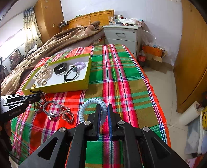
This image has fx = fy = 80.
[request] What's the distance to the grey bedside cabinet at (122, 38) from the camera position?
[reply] 77.1 cm or so.
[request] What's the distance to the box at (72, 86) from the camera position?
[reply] 18.8 cm or so.
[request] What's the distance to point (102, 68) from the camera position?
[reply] 25.8 cm or so.
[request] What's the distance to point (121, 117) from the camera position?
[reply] 14.4 cm or so.
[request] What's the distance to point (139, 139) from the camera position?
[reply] 6.0 cm or so.
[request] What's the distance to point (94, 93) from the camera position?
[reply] 19.3 cm or so.
